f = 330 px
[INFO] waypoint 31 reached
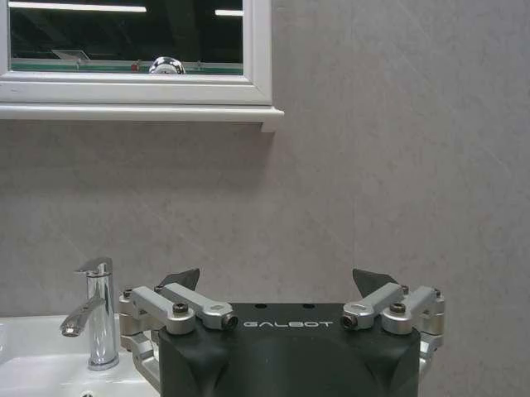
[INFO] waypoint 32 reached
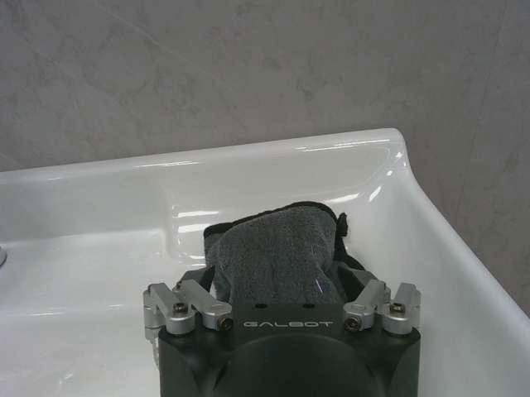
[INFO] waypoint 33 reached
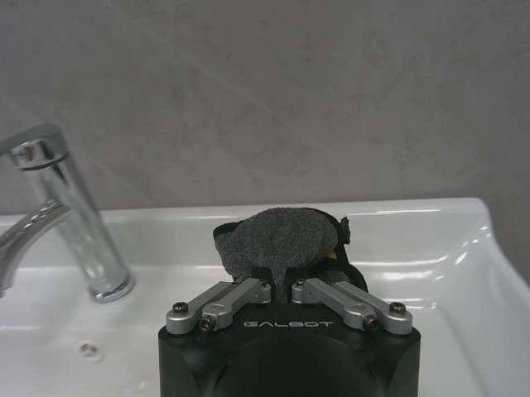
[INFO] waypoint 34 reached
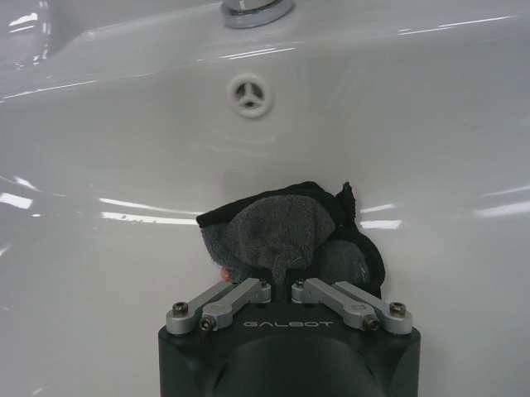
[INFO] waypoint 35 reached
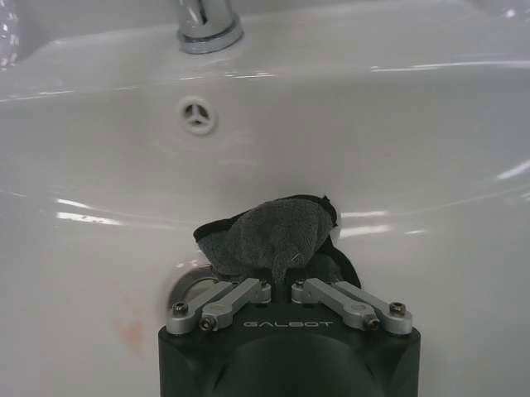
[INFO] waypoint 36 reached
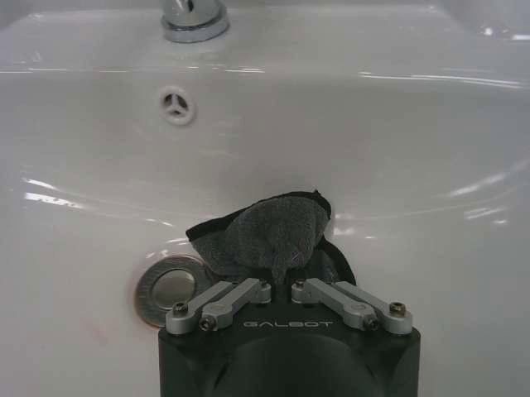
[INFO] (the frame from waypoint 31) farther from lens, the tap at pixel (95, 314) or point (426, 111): point (426, 111)
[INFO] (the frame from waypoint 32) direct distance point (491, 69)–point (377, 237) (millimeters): 177
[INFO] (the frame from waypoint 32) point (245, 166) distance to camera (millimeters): 295
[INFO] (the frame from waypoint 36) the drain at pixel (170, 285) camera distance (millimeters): 248
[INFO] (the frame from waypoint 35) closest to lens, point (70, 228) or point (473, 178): point (473, 178)
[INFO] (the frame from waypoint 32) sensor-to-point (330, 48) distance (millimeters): 266
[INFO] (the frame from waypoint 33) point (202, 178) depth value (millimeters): 360
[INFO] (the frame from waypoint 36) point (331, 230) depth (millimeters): 246
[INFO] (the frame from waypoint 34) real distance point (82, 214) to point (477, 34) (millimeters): 291
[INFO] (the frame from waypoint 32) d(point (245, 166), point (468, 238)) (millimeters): 286
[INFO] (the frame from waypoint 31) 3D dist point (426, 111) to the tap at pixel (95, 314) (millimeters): 762
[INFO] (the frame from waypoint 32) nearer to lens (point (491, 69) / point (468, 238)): point (491, 69)
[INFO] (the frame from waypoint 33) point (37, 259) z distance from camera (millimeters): 405
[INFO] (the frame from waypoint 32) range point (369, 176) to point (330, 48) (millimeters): 113
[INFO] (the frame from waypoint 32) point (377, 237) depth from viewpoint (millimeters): 272
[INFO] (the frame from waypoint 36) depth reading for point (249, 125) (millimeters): 223
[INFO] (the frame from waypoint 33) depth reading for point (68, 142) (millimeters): 354
